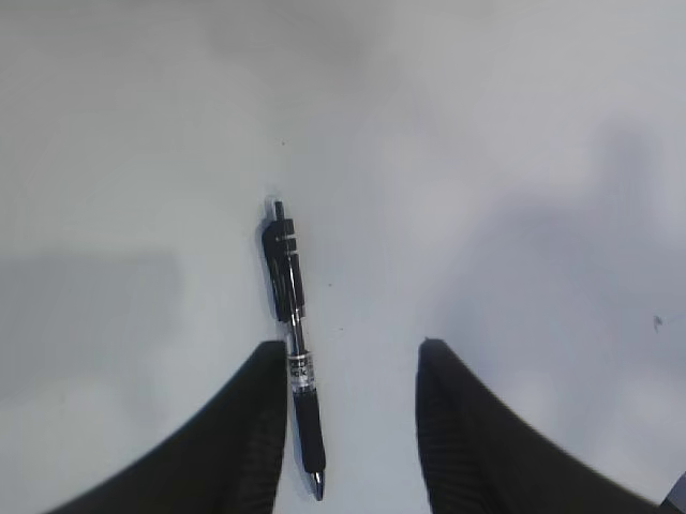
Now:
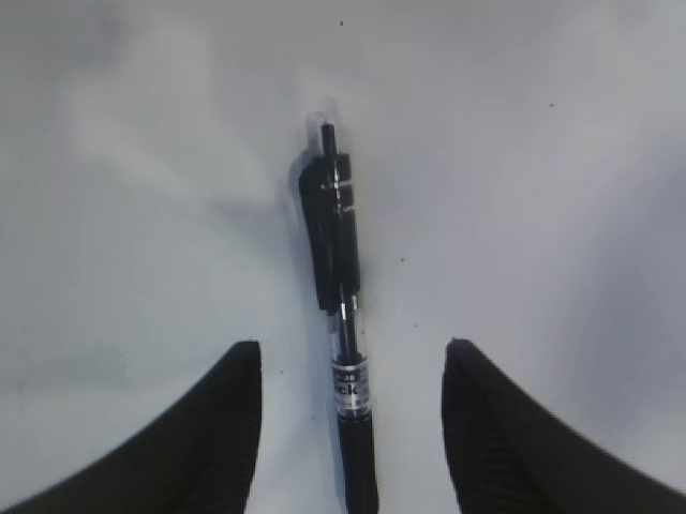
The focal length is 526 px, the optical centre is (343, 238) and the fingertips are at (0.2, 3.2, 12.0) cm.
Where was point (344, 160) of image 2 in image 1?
[289, 222]
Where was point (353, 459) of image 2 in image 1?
[305, 423]
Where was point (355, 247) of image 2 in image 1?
[299, 277]
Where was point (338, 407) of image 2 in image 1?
[293, 385]
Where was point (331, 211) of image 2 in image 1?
[283, 253]
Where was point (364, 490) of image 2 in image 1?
[314, 444]
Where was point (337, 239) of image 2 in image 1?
[287, 271]
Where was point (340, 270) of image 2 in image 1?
[290, 292]
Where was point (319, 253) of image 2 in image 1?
[276, 281]
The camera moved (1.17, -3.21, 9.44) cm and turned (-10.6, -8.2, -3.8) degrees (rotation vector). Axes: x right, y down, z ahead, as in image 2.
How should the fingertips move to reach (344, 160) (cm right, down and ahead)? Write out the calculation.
Match in image 1: (289, 222)
Lens distortion: small
With the camera's turn undone = (289, 222) rotated by (10.6, 8.2, 3.8) degrees = (369, 122)
Parallax in y = 122 - 160 = -38 px
Pixels from centre = 122 - 238 = -116 px
Depth = (focal length · move down - pixels from centre · move ahead) / parallax = (526 · (-3.21) - (-116) · 9.44) / (-38) = (-1688.46 - (-1095.04)) / (-38) = -593.42 / (-38) = 15.6 cm
Right of the camera = (x - centre x) · depth / focal length = (344 - 343) · 15.6 / 526 = 0.0 cm
Down from the camera = (y - centre y) · depth / focal length = (160 - 238) · 15.6 / 526 = -2.3 cm
From the fingertips = (right, down, depth) - fingertips = (0.0, -2.3, 15.6) - (0.2, 3.2, 12.0) = (-0.2, -5.5, 3.6) cm
Between the fingers? no
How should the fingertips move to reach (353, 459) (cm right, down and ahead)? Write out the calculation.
Match in image 1: (305, 423)
Lens distortion: small
With the camera's turn undone = (305, 423) rotated by (10.6, 8.2, 3.8) degrees = (372, 319)
Parallax in y = 319 - 459 = -140 px
Pixels from centre = 319 - 238 = 81 px
Depth = (focal length · move down - pixels from centre · move ahead) / parallax = (526 · (-3.21) - 81 · 9.44) / (-140) = (-1688.46 - 764.64) / (-140) = -2453.1 / (-140) = 17.5 cm
Right of the camera = (x - centre x) · depth / focal length = (353 - 343) · 17.5 / 526 = 0.3 cm
Down from the camera = (y - centre y) · depth / focal length = (459 - 238) · 17.5 / 526 = 7.4 cm
From the fingertips = (right, down, depth) - fingertips = (0.3, 7.4, 17.5) - (0.2, 3.2, 12.0) = (0.1, 4.2, 5.5) cm
Between the fingers? no
